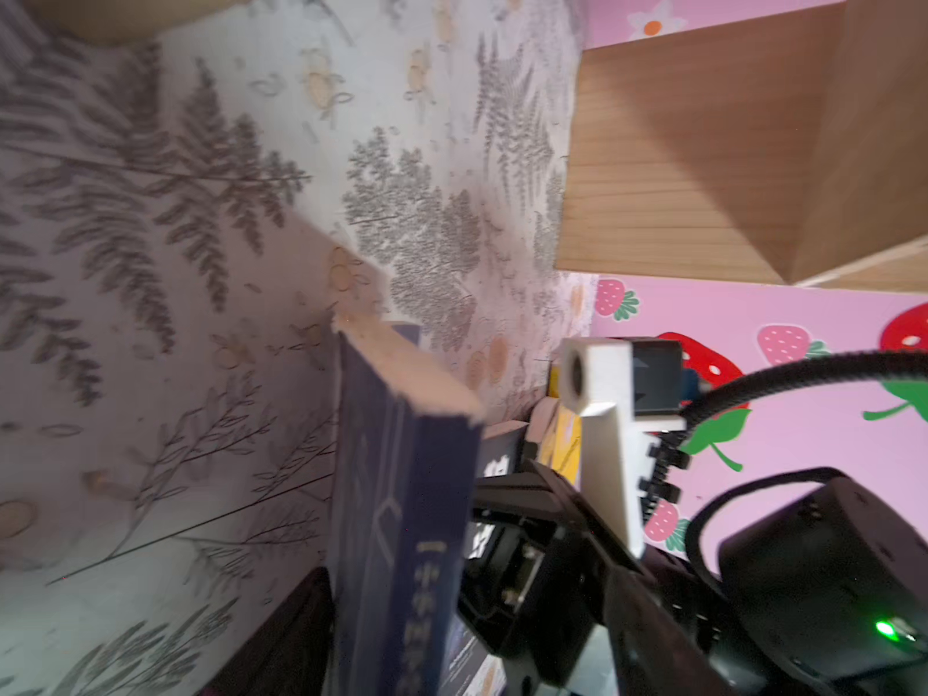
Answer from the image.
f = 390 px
Distance from the fingertips to the navy book seen at <380, 651>: 4 cm.
